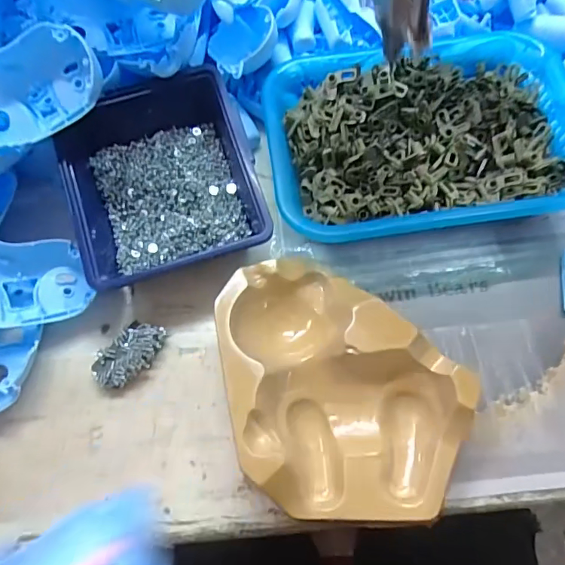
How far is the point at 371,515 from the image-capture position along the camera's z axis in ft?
0.932

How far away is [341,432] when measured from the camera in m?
0.313

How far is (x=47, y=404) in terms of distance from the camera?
1.164ft

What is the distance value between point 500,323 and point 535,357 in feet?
0.114

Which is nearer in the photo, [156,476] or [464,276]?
[156,476]

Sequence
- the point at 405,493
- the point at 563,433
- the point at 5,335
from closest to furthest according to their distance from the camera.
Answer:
the point at 405,493 → the point at 563,433 → the point at 5,335

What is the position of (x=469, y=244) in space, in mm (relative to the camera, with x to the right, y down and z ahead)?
(159, -32, 387)

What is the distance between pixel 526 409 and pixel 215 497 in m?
0.236

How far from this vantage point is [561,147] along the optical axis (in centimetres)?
37.8

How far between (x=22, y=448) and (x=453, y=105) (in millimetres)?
442

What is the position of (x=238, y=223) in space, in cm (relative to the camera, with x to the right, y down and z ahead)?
(-3.7, -5.0, 38.2)

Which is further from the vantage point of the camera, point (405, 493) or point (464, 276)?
point (464, 276)

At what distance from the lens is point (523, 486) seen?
0.316 meters

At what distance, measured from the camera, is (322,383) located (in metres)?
0.322

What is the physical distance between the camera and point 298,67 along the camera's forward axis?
1.373 feet

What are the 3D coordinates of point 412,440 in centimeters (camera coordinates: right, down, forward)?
(8.8, 10.7, 30.8)

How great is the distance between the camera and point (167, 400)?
35.1 centimetres

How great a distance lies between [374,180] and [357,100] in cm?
7.2

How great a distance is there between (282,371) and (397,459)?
97 millimetres

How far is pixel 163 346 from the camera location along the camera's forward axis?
1.199ft

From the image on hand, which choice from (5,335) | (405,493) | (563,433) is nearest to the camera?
(405,493)

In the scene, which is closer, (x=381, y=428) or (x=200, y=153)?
(x=381, y=428)

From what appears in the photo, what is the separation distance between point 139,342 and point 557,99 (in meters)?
0.403
